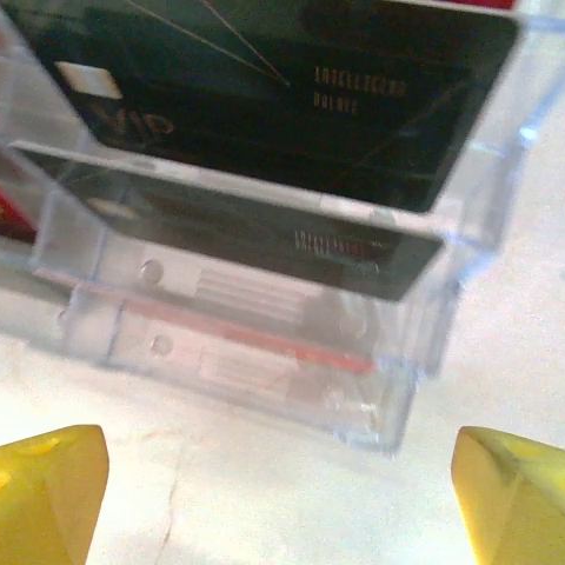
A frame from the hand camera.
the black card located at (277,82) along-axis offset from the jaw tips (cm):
2
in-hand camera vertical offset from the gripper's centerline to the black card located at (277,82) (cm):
7 up
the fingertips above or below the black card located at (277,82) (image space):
below
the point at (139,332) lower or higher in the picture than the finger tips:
higher
